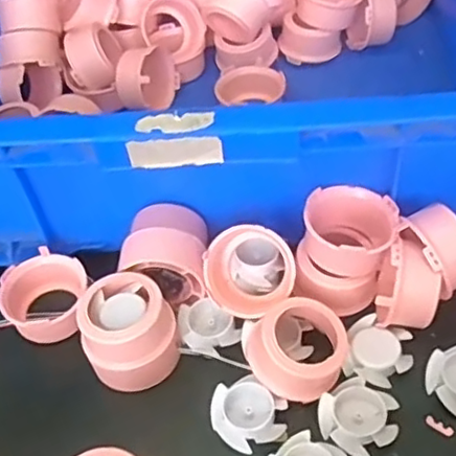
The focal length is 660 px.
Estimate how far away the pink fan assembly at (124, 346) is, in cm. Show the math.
Endpoints: (127, 271), (127, 392)
Real span ≈ 7.0 cm
Apparent span = 392 - 271 = 121 px
Depth = focal length · real span / apparent span = 660 · 7.0 / 121 = 38.2 cm
